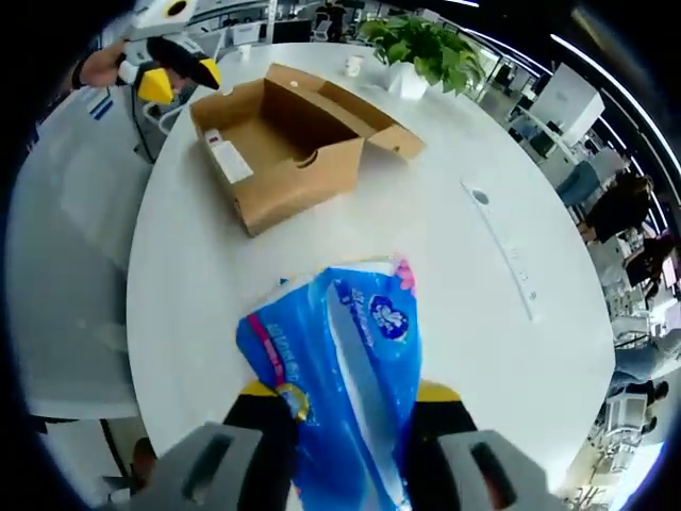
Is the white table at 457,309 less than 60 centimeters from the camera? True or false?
True.
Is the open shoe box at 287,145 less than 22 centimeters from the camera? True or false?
False.
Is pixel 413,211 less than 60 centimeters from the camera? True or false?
True.
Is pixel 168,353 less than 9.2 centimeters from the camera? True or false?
False.
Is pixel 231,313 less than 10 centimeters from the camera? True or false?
False.
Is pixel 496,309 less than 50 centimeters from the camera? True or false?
True.
